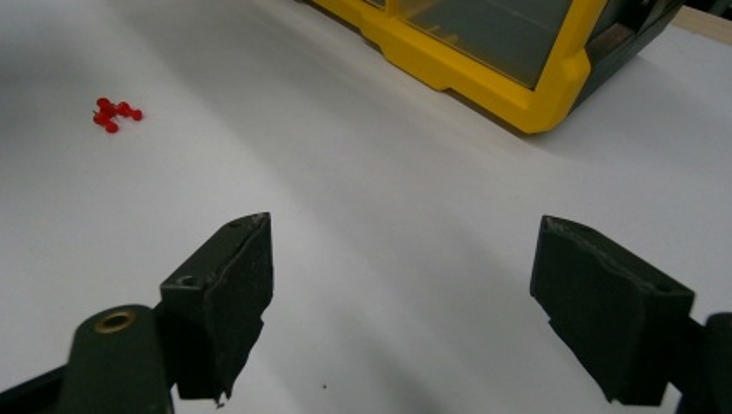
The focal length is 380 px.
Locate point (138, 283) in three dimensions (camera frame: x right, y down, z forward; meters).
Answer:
(-0.106, 0.036, 0.174)

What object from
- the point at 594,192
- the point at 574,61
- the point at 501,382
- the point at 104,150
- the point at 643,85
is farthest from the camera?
the point at 643,85

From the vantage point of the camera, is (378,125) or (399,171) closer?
(399,171)

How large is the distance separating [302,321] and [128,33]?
29.4 cm

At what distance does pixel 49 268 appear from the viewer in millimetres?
180

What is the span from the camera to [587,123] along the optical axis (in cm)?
23.4

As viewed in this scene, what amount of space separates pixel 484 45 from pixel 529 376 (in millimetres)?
178

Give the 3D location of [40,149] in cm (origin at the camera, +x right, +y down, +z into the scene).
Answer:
(-20.0, -3.6, 22.9)

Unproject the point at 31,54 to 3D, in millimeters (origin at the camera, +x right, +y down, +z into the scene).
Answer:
(-260, -119, 291)

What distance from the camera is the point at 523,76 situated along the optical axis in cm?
21.2

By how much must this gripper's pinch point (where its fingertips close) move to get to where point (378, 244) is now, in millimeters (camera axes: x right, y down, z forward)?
(-2, 12, 72)

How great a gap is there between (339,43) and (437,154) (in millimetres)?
134

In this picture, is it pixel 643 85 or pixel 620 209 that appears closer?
pixel 620 209

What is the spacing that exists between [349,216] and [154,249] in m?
0.098

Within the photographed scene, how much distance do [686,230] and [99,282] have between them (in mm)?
288

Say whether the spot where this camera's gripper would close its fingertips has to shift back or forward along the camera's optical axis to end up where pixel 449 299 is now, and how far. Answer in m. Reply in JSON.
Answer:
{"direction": "forward", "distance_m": 0.054}

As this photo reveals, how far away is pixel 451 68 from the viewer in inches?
9.06

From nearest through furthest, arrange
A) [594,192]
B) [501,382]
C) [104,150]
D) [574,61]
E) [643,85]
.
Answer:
1. [501,382]
2. [574,61]
3. [594,192]
4. [104,150]
5. [643,85]

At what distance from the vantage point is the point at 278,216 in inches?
7.67

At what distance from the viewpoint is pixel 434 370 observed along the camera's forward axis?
0.150 m

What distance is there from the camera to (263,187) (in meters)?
0.207

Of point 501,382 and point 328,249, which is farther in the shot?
point 328,249

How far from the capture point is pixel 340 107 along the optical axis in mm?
244

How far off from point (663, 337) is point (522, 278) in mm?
110

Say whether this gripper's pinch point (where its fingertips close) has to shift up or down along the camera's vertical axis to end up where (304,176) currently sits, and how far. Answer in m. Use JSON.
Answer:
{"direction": "up", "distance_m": 0.023}

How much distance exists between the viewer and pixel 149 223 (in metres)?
0.194

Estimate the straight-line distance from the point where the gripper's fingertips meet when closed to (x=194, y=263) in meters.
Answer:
0.058
